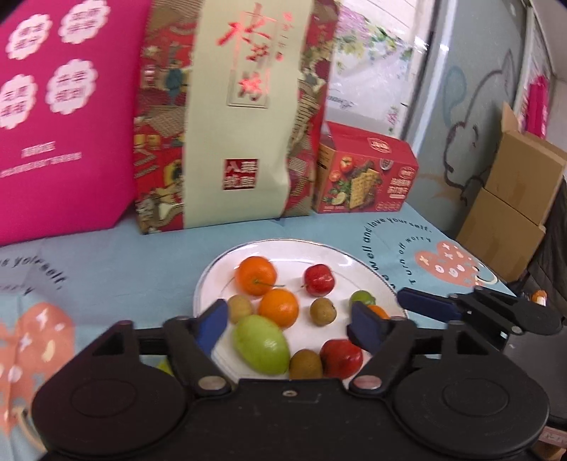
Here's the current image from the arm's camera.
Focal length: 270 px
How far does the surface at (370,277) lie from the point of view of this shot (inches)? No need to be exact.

11 inches.

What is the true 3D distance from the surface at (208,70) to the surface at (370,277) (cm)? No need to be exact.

29 centimeters.

